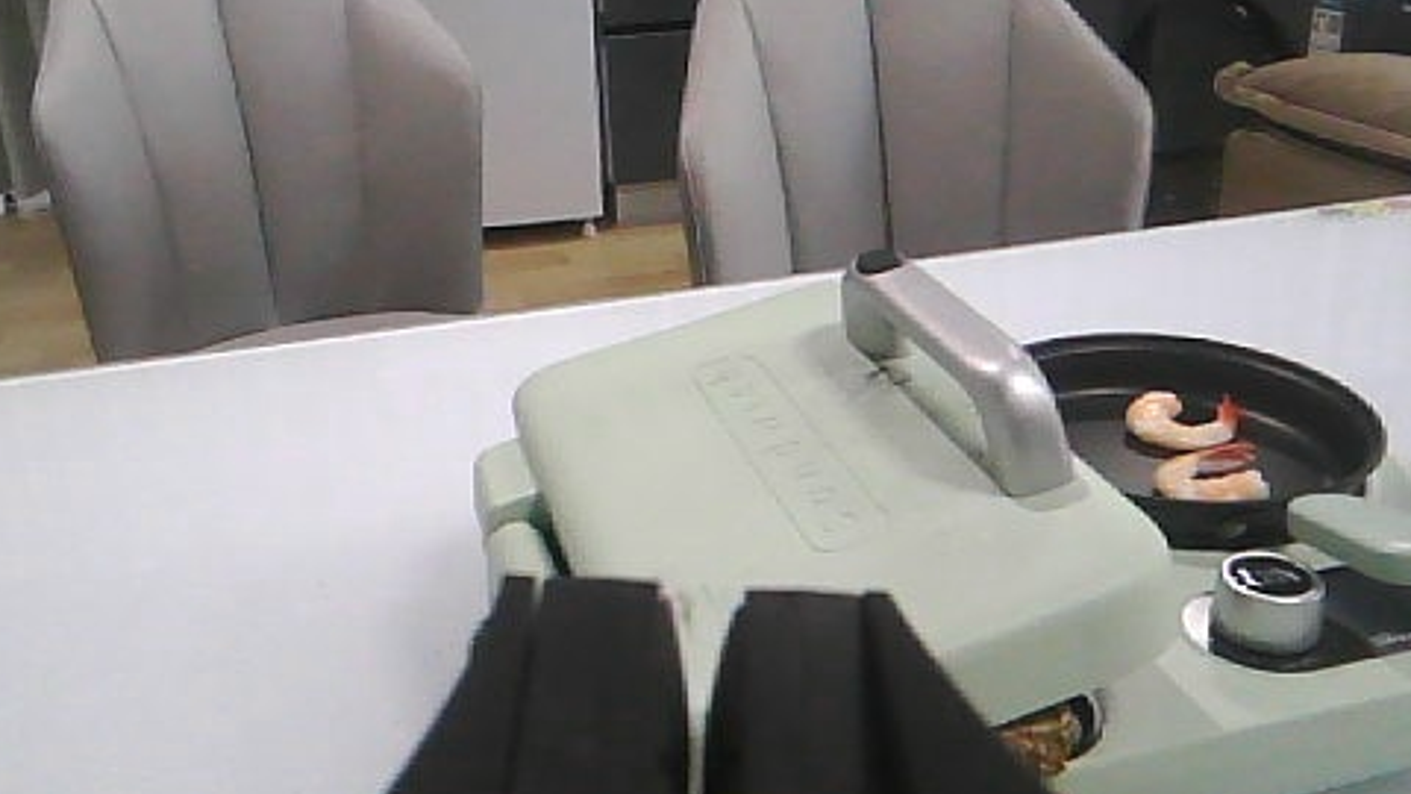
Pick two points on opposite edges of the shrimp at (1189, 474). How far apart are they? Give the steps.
Real span ≈ 4.3 cm
Opposite edges: (1153, 478), (1255, 469)
Span in pixels = √((1255 - 1153)² + (478 - 469)²) = 102 px
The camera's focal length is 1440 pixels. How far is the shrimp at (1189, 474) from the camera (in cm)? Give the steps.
Depth = focal length × real span / span in pixels = 1440 × 4.3 / 102 = 60.7 cm
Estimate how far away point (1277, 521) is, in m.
0.528
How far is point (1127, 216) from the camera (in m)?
1.418
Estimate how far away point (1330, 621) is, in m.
0.478
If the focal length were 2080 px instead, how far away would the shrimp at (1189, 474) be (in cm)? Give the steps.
Depth = focal length × real span / span in pixels = 2080 × 4.3 / 102 = 87.7 cm
